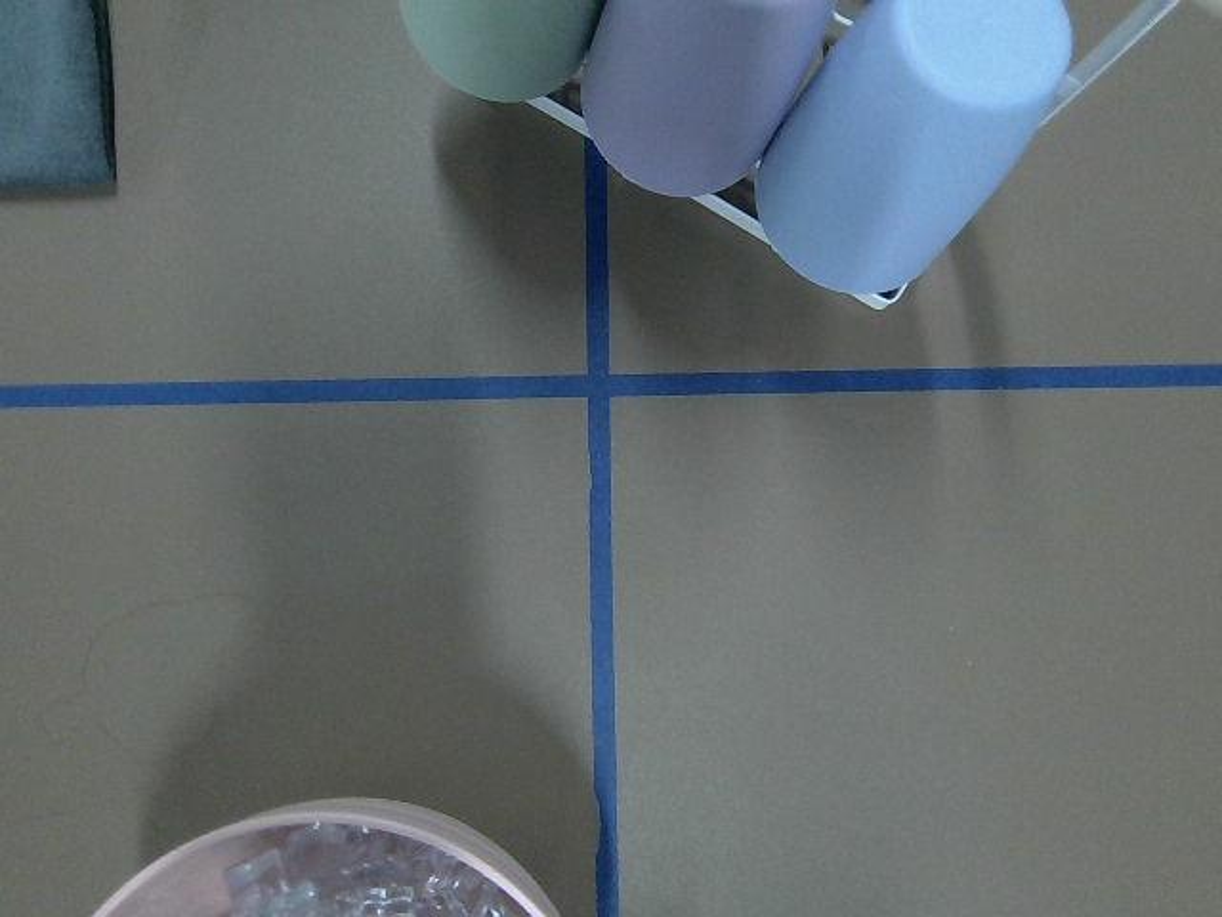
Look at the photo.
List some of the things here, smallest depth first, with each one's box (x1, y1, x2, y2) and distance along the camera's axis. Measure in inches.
blue cup: [756, 0, 1073, 294], 9.9 in
green cup: [399, 0, 603, 101], 12.5 in
pink bowl: [94, 799, 559, 917], 12.9 in
dark teal cloth: [0, 0, 116, 189], 15.3 in
white wire rack: [529, 0, 1182, 309], 15.4 in

